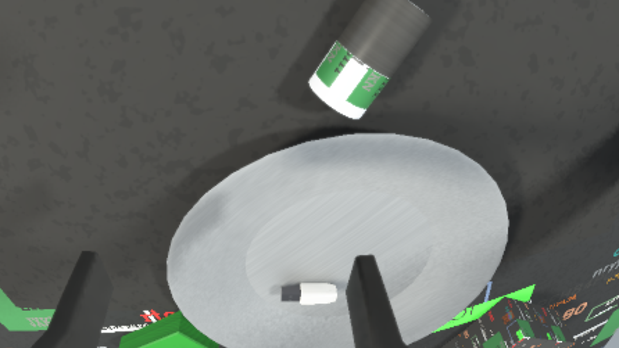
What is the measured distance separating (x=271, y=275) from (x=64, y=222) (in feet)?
0.431

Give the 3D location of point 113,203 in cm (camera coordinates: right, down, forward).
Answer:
(-10.7, 1.7, 19.5)

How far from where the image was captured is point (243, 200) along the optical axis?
184 millimetres

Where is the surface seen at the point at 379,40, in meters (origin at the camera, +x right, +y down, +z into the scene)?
(0.026, -0.047, 0.134)

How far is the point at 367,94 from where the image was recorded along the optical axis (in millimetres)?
147

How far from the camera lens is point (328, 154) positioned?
16.9cm

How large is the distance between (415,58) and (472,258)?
0.135 metres

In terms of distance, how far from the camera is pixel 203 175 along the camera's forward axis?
0.626ft

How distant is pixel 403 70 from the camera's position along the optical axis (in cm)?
16.9

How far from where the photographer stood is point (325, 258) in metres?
0.230

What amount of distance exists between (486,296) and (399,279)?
0.099 m

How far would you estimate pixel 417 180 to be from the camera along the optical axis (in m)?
0.194

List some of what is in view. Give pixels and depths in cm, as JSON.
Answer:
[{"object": "plate", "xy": [319, 235], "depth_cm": 21.8}, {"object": "plug", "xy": [310, 293], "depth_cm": 23.4}, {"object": "block", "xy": [165, 345], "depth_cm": 25.0}, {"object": "battery", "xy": [369, 50], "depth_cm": 13.6}]

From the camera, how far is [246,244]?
21.5 centimetres
